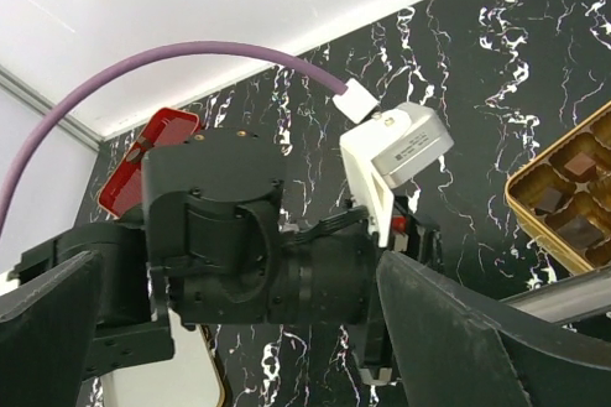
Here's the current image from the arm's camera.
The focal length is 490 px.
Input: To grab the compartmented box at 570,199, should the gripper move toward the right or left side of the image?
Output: right
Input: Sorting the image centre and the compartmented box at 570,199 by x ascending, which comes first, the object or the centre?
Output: the centre
